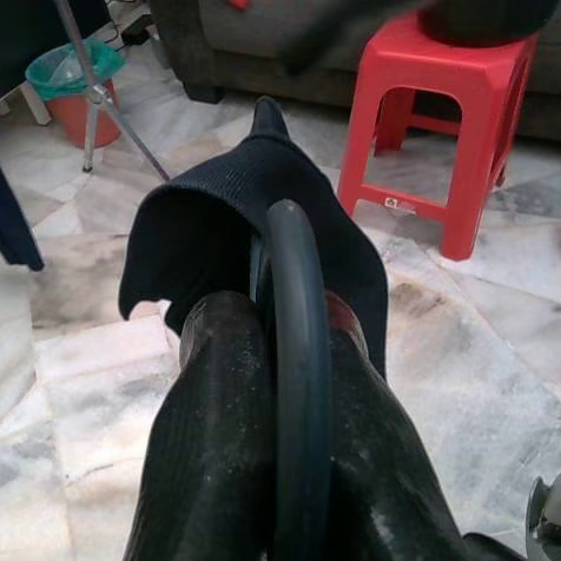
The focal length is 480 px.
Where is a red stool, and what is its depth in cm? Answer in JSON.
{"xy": [403, 61], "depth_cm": 93.9}
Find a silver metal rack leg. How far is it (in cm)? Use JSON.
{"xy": [99, 99], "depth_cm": 121.2}
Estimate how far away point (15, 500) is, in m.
0.900
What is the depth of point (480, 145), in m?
0.946
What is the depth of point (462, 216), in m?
1.063
